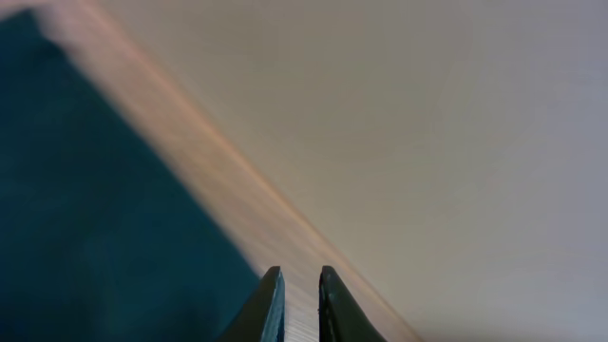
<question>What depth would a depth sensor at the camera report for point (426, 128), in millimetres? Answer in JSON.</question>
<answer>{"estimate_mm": 296}</answer>
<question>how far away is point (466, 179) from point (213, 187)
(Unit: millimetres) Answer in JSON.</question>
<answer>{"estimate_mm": 270}</answer>
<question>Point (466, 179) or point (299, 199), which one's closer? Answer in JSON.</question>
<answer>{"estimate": "point (466, 179)"}</answer>
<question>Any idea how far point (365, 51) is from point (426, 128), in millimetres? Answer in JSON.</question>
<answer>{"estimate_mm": 100}</answer>
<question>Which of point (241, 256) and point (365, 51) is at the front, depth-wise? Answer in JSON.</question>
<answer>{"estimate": "point (365, 51)"}</answer>
